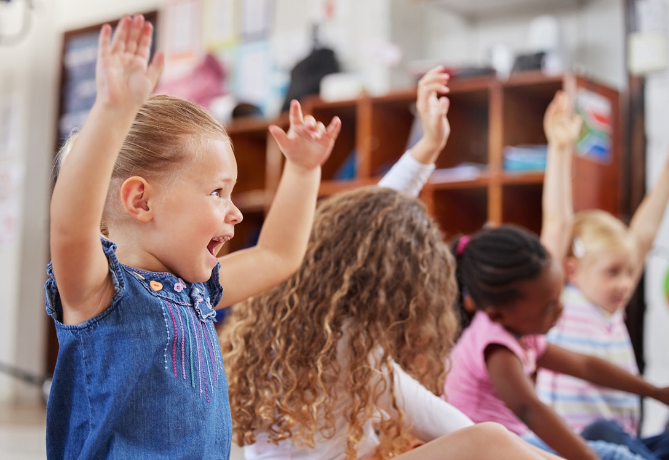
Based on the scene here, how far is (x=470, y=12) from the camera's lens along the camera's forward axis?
356 centimetres

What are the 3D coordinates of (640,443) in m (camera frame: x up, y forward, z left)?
(-0.48, 1.77, -0.69)

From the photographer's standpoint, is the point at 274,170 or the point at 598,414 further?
the point at 274,170

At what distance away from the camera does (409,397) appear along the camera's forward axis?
50.7 inches

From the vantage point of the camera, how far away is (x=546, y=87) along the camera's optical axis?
3041mm

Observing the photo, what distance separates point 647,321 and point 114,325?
8.56 feet

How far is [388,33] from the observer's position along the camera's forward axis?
3730mm

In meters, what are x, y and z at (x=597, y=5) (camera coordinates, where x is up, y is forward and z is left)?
(0.94, 3.29, -1.10)

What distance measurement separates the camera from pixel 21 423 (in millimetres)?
3771

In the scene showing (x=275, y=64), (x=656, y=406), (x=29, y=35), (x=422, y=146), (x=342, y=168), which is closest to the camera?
(x=422, y=146)

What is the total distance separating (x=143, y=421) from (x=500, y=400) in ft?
3.24

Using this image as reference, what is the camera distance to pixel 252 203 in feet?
12.5

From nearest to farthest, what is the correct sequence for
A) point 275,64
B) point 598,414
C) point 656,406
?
point 598,414
point 656,406
point 275,64

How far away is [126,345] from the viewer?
0.87 metres

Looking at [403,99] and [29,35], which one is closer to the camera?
[403,99]

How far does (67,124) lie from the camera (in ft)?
16.2

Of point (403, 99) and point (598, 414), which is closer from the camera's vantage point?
point (598, 414)

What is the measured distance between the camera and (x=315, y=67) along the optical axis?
3.78m

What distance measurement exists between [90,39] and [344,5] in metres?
1.88

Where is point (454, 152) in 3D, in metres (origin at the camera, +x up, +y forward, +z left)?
(0.35, 3.48, -0.53)

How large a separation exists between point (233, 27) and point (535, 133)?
1966 mm

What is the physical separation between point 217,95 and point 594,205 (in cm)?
226

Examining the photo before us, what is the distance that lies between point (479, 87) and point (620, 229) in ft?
3.13
